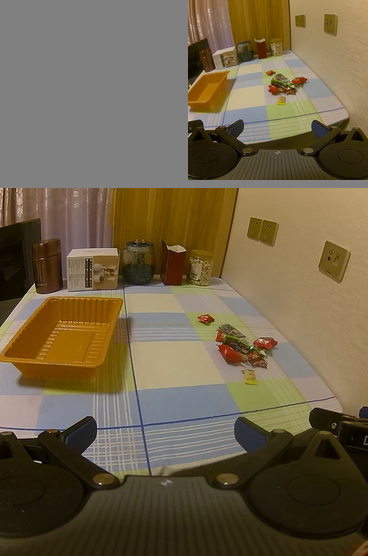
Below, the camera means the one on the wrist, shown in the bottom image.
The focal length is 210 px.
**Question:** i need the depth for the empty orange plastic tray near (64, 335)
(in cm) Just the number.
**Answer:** 45.4

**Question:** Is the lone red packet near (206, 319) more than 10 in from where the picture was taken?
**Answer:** yep

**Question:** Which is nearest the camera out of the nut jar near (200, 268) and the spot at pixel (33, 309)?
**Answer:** spot at pixel (33, 309)

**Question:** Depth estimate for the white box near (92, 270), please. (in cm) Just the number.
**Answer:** 61.3

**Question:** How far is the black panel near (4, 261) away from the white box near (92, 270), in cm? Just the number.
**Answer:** 52.0

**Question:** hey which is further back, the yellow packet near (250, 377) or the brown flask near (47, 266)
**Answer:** brown flask

